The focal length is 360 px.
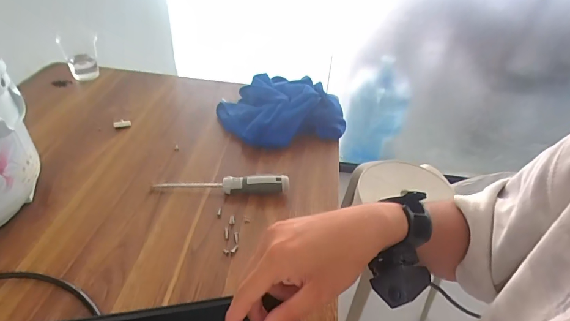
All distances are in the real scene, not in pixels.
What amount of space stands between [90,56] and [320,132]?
0.532 m

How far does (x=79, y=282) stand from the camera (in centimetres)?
37.7

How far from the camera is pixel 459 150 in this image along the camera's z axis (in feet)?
5.231

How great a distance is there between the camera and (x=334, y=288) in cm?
27.7

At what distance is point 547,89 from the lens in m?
1.404

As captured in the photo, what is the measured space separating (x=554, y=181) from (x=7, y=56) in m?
1.003

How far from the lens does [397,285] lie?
0.303 m

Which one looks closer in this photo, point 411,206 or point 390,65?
point 411,206

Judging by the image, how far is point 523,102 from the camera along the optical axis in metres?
1.442

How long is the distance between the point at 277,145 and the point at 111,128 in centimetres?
28.3

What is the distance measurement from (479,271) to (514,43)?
4.118ft

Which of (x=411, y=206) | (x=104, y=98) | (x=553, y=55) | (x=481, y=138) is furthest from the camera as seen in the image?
(x=481, y=138)

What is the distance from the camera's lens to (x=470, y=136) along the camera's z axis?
1554mm

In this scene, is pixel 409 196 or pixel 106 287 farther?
pixel 106 287

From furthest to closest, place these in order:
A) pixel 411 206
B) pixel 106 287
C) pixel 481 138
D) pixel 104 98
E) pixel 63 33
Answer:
pixel 481 138 > pixel 63 33 > pixel 104 98 > pixel 106 287 > pixel 411 206

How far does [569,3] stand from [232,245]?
4.508 ft

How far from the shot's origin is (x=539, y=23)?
1.222 m

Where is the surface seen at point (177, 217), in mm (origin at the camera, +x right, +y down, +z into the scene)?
(-137, 72, 457)

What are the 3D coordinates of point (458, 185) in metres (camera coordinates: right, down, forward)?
(0.776, 0.111, 1.602)

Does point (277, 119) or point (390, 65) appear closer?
point (277, 119)

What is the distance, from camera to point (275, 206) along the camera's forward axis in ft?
1.604

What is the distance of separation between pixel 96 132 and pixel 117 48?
724mm

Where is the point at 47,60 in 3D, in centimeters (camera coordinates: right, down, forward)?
(-53.2, -22.4, 80.2)
